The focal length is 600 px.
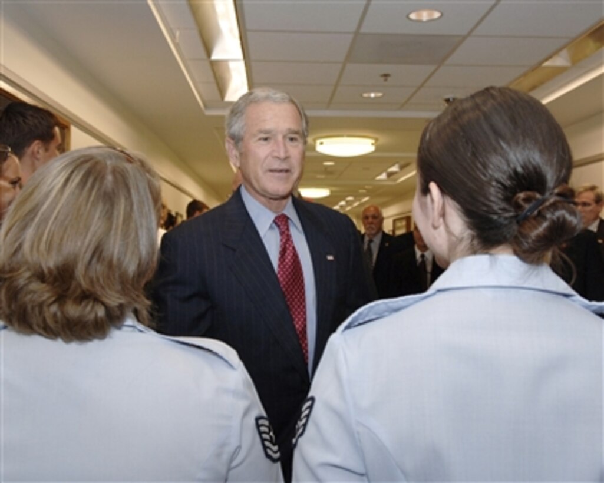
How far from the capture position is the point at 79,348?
97 centimetres

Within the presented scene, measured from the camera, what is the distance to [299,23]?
4.59 meters

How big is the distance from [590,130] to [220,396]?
774cm

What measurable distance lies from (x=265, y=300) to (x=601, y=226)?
3968 mm

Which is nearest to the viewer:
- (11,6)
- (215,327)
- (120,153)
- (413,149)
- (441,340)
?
(441,340)

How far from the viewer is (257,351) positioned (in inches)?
70.9

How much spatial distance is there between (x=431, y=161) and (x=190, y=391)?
538mm

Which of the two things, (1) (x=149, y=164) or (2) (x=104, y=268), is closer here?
(2) (x=104, y=268)

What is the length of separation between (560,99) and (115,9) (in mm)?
4829

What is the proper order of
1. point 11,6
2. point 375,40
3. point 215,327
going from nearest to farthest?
point 215,327 < point 11,6 < point 375,40

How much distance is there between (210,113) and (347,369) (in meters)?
6.76

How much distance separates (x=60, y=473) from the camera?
93 centimetres

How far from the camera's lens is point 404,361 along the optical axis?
2.90 feet

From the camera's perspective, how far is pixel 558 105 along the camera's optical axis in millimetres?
6832

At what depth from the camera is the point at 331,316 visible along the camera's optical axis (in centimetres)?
196

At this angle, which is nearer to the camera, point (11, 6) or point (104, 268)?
point (104, 268)

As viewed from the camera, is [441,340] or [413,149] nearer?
[441,340]

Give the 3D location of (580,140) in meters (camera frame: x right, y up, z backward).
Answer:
(3.65, 1.32, -7.83)

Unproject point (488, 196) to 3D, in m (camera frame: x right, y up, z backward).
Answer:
(0.28, 0.07, -0.88)

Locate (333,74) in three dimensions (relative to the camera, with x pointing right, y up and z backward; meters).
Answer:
(0.32, 1.67, -5.96)

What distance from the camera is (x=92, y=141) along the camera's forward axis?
562cm

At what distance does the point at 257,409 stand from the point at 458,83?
5772 mm

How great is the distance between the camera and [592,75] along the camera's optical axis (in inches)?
228
